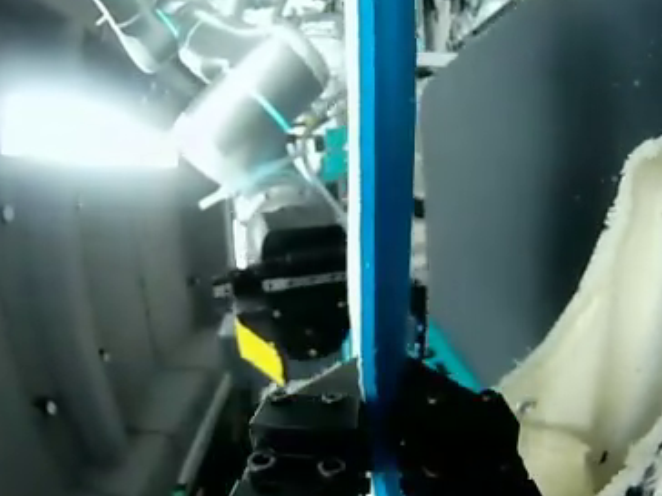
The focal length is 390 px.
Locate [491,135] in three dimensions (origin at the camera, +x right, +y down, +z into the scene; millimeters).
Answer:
(161, -114, 352)

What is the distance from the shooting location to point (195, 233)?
5.29m

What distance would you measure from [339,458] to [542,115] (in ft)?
0.92

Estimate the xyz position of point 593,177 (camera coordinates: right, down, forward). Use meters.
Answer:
(0.165, -0.043, 0.199)

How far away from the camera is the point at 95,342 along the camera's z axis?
9.148 feet

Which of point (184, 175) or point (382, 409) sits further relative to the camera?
point (184, 175)

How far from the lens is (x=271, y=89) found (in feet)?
1.14

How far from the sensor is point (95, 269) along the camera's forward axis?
3.02m

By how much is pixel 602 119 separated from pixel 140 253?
4351 millimetres

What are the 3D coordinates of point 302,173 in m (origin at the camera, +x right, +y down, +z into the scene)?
(-0.031, -0.078, 0.402)

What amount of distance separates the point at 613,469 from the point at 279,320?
9.60 inches

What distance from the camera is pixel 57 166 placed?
7.823ft

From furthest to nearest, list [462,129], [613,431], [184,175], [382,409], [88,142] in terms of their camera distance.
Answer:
1. [184,175]
2. [88,142]
3. [462,129]
4. [613,431]
5. [382,409]

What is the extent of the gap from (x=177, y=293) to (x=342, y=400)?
16.960 feet

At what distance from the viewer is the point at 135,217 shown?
3748 millimetres

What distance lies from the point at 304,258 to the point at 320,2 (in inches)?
147.07

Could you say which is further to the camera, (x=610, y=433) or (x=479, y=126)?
(x=479, y=126)

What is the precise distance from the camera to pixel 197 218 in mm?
5241

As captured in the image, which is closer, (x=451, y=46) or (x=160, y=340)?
(x=451, y=46)

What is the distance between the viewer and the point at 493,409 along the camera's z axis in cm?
8.0

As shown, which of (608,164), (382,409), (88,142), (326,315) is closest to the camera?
(382,409)

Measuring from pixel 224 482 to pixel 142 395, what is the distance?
1439 mm

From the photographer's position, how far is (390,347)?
0.09 metres
